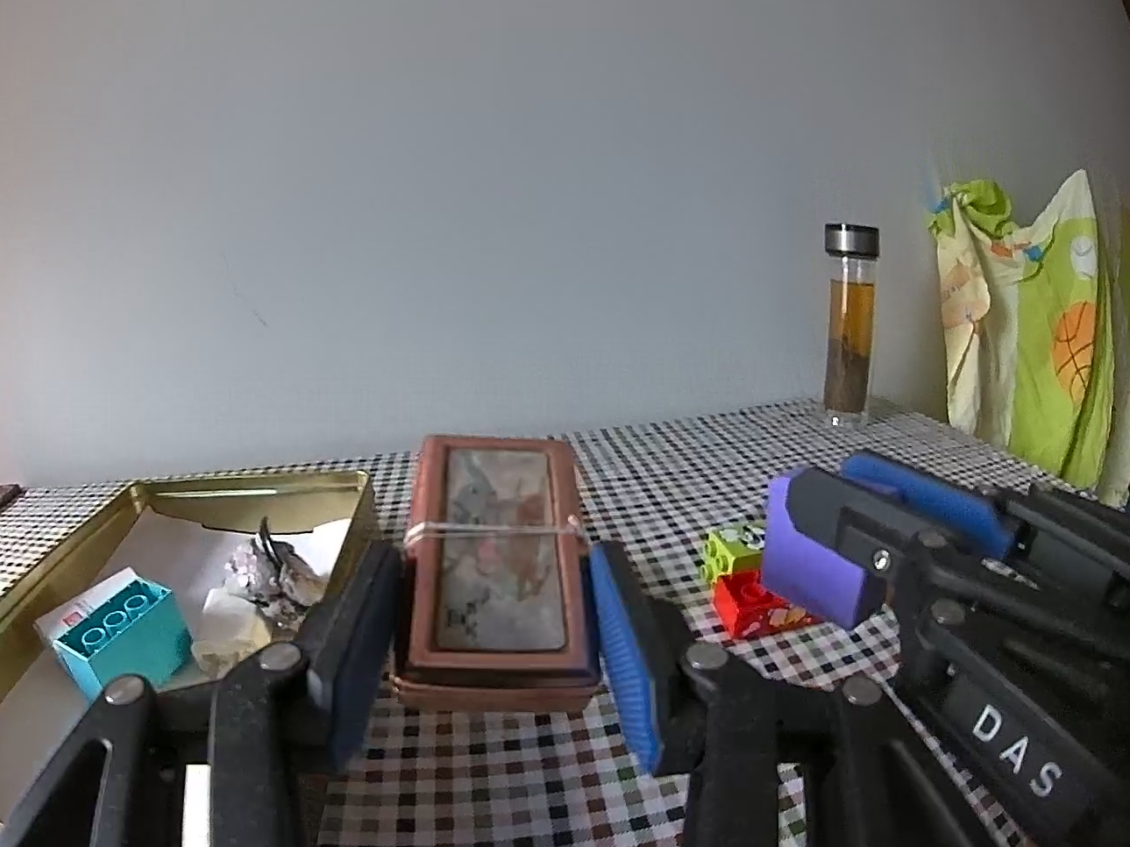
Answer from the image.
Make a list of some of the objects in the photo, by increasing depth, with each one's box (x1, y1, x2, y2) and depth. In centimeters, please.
- teal toy block: [53, 579, 191, 701], 19.3 cm
- crumpled plastic wrapper: [191, 588, 274, 678], 22.1 cm
- red toy block: [714, 570, 821, 640], 22.2 cm
- green toy block: [700, 523, 765, 585], 25.8 cm
- glass tea bottle: [823, 223, 879, 425], 43.5 cm

